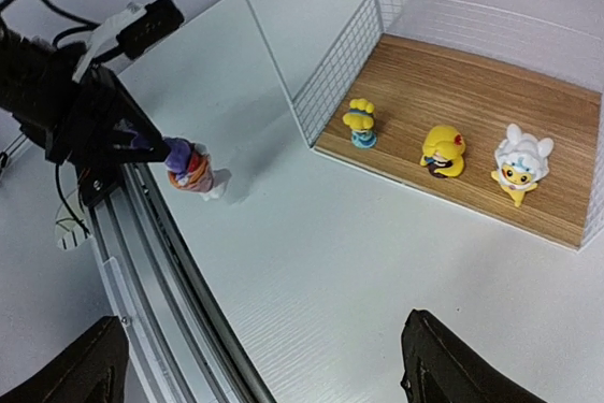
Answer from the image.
1. If the bunny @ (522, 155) were nudged slightly to the left in the image, would the gap between it and the purple ear in the photo shrink?
yes
2. Hit the bunny sideways toward the nearest side edge of the frame. Which way is that, left or right?
right
